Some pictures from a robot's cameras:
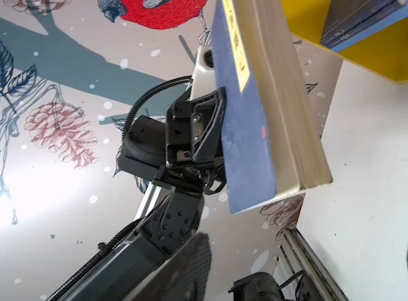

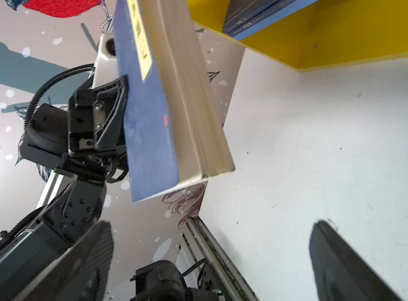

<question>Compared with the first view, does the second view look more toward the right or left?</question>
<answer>right</answer>
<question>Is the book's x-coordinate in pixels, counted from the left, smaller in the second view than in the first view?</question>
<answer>yes</answer>
